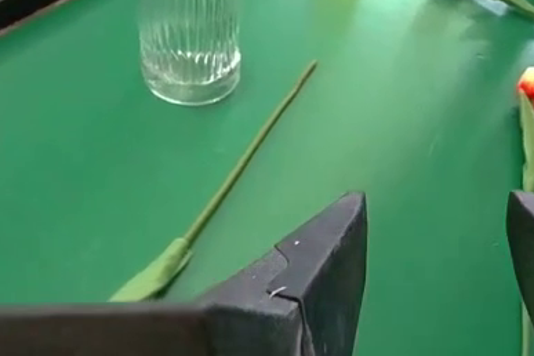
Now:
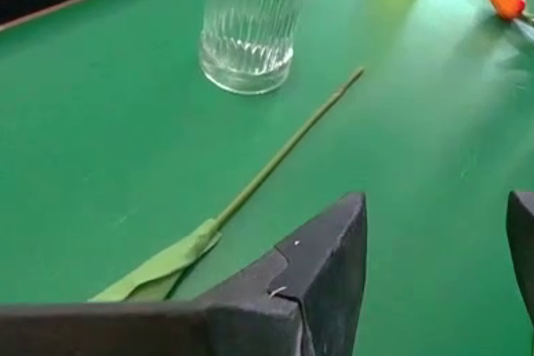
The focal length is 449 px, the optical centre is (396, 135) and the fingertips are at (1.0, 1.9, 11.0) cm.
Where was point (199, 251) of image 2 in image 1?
[171, 272]
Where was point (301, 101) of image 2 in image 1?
[257, 104]
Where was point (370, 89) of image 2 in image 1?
[327, 81]
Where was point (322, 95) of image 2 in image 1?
[278, 95]
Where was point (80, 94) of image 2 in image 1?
[21, 130]
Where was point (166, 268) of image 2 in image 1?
[141, 293]
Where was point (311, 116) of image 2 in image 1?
[269, 117]
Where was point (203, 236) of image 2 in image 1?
[173, 257]
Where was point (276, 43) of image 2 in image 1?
[219, 48]
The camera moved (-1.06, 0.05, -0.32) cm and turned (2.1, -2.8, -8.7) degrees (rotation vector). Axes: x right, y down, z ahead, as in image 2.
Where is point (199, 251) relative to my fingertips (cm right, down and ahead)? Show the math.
Match in image 1: (171, 272)
Lens distortion: small
With the camera's turn undone = (171, 272) rotated by (-2.1, 2.8, 8.7) degrees = (177, 253)
Parallax in x = 177 − 199 = -22 px
Pixels from centre = 177 − 396 = -219 px
Depth = (focal length × move right − pixels from centre × move ahead) ÷ parallax = (449 × (-1.06) − (-219) × (-0.32)) ÷ (-22) = (-475.94 − 70.08) ÷ (-22) = -546.02 ÷ (-22) = 24.8 cm
Right of the camera ≈ -11.0 cm
Down from the camera ≈ 6.5 cm
From the fingertips = (right, down, depth) − fingertips = (-11.0, 6.5, 24.8) − (1.0, 1.9, 11.0) = (-12.0, 4.6, 13.8) cm
Between the fingers? no
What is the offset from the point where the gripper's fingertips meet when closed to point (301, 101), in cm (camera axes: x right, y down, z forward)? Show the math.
Match in image 1: (257, 104)
Lens distortion: small
With the camera's turn undone = (257, 104) rotated by (-2.1, 2.8, 8.7) degrees = (286, 102)
Parallax in x = 286 − 301 = -15 px
Pixels from centre = 286 − 396 = -110 px
Depth = (focal length × move right − pixels from centre × move ahead) ÷ parallax = (449 × (-1.06) − (-110) × (-0.32)) ÷ (-15) = (-475.94 − 35.2) ÷ (-15) = -511.14 ÷ (-15) = 34.1 cm
Right of the camera = (x − centre x) × depth ÷ focal length = (301 − 396) × 34.1 ÷ 449 = -7.2 cm
Down from the camera = (y − centre y) × depth ÷ focal length = (101 − 135) × 34.1 ÷ 449 = -2.6 cm
From the fingertips = (right, down, depth) − fingertips = (-7.2, -2.6, 34.1) − (1.0, 1.9, 11.0) = (-8.2, -4.5, 23.1) cm
Between the fingers? no
